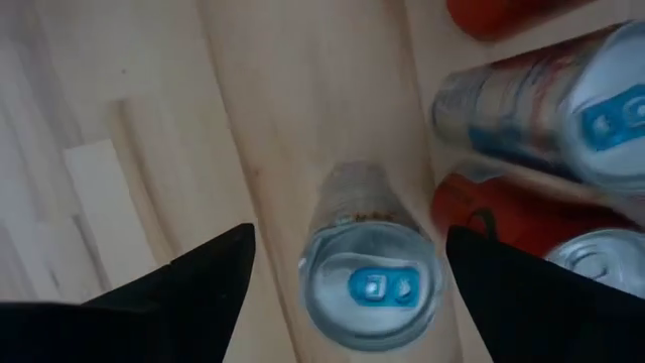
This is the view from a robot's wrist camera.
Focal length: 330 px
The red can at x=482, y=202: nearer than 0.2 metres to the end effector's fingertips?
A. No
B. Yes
B
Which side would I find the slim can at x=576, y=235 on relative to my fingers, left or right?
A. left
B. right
B
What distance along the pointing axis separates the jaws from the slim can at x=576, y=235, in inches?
0.5 inches
